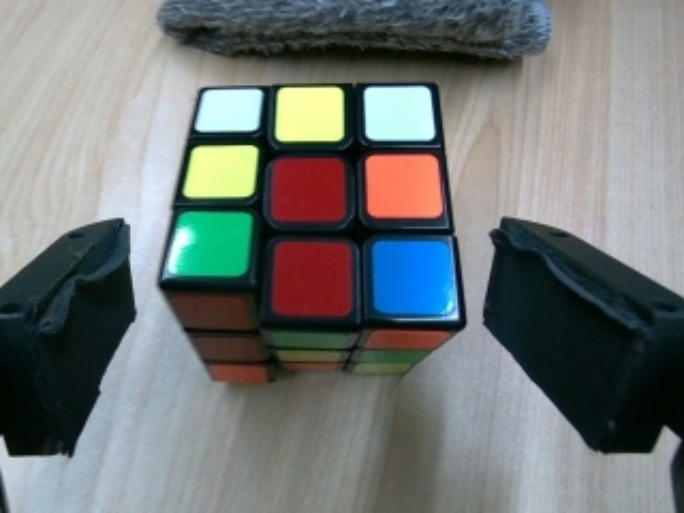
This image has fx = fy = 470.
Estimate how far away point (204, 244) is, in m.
0.083
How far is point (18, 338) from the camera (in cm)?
6.7
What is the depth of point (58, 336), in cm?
7.2
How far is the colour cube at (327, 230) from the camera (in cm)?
8.4
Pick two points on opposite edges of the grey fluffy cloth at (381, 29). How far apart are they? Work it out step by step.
Actual span ≈ 14.7 cm
Endpoints: (165, 29), (550, 29)
Span in the image = 550 - 165 = 385 px
